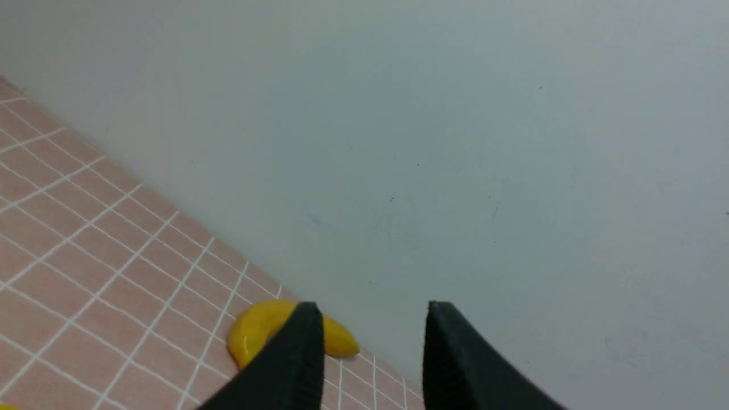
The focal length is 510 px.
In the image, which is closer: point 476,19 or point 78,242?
point 78,242

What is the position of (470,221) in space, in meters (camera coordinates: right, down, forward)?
(0.110, 0.011, 0.549)

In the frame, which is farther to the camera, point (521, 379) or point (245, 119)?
point (245, 119)

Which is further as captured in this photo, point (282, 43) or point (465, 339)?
point (282, 43)

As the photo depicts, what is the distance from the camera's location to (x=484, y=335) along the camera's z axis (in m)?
0.601

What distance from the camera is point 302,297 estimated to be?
1.931ft

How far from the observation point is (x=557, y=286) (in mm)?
575

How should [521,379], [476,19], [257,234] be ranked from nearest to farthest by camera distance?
[521,379]
[476,19]
[257,234]

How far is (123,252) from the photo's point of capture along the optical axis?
0.432 meters

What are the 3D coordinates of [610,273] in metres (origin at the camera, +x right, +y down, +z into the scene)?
(0.268, 0.068, 0.568)

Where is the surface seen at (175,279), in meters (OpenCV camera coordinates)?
(-0.167, 0.060, 0.451)

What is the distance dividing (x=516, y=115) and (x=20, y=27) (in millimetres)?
484

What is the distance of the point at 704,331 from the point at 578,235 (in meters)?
0.202

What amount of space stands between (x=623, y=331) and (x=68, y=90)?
0.650m

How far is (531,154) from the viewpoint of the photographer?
1.704 ft

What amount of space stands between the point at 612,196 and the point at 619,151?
0.159 ft

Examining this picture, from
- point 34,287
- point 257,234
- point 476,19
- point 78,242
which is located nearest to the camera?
point 34,287

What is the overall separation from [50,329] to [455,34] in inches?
15.73

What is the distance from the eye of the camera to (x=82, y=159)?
0.494m

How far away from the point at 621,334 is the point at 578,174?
209mm

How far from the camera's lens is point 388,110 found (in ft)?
1.664

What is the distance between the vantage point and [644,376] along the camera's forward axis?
622 millimetres

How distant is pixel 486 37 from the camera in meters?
0.479
